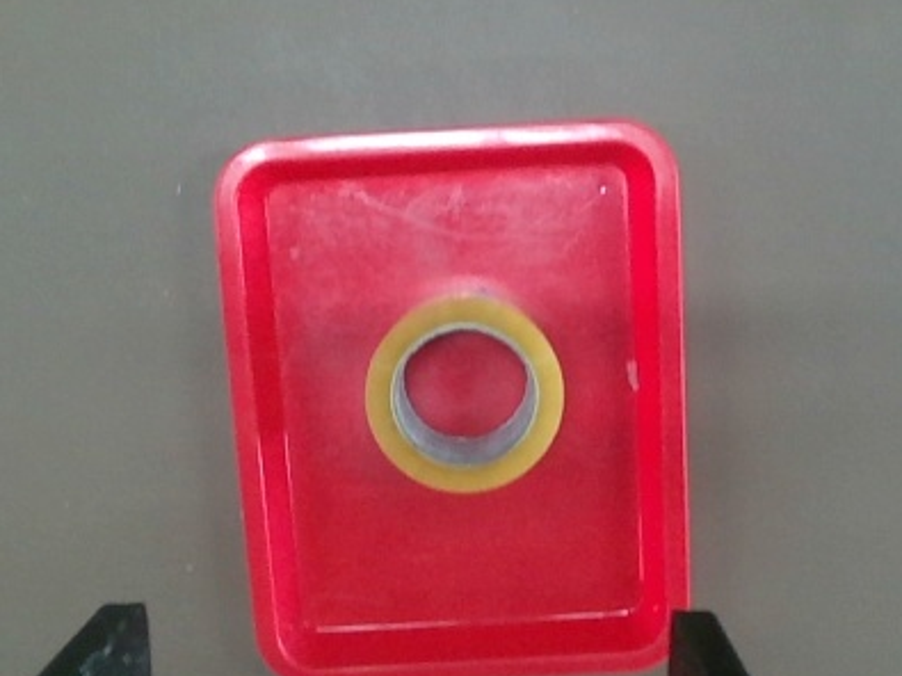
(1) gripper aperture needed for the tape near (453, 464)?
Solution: 11 centimetres.
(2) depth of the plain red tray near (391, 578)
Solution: 56 centimetres.
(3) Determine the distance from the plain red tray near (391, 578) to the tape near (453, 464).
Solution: 11 centimetres.
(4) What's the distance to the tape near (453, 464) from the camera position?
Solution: 51 centimetres.
